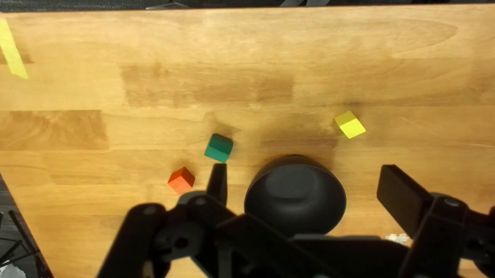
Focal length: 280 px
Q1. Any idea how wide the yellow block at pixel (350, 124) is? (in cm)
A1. 2.9 centimetres

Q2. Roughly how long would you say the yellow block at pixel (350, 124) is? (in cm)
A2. 4.3 centimetres

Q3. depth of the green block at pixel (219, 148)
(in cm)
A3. 46.3 centimetres

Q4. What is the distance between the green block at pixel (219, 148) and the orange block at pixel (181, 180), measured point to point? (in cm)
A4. 10.0 centimetres

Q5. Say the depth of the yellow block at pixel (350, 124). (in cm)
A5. 44.1 centimetres

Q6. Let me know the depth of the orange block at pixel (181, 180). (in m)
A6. 0.503 metres

